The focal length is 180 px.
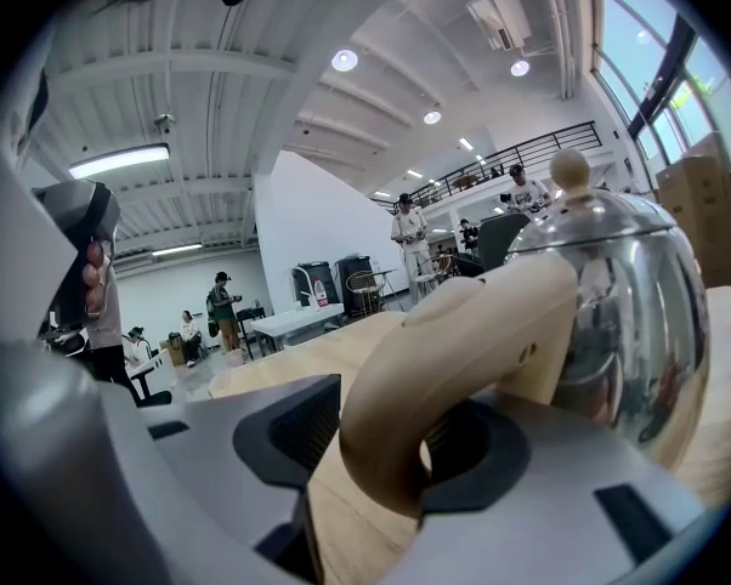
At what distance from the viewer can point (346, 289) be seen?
3162mm

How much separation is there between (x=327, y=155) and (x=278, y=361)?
7.43 m

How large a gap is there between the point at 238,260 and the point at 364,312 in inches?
161.89

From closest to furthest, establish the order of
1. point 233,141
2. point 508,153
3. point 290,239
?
point 233,141 → point 290,239 → point 508,153

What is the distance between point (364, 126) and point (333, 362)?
7261 millimetres

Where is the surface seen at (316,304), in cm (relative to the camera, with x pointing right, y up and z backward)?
(-36.3, -8.6, -133.6)

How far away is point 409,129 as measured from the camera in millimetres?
5178

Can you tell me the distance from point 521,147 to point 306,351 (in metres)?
6.67

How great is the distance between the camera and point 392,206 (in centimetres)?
717.6

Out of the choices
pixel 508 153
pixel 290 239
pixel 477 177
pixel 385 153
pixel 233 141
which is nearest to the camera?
pixel 233 141

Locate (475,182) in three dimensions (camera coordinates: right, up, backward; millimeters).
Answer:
(3617, 3635, -4914)

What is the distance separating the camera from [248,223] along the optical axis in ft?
11.22

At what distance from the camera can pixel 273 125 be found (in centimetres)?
134.4

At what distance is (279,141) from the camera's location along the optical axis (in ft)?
5.21

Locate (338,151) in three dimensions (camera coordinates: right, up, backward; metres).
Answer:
(-1.071, 5.253, -5.765)

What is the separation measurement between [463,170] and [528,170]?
2248 mm

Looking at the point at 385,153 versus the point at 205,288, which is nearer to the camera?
the point at 205,288

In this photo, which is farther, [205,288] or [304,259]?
[205,288]

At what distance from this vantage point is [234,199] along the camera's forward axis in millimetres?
2773

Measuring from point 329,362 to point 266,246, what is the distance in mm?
2289

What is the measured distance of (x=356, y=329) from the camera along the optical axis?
75.5 centimetres

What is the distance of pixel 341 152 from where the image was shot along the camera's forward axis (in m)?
5.88

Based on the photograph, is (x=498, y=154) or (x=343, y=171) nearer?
(x=498, y=154)
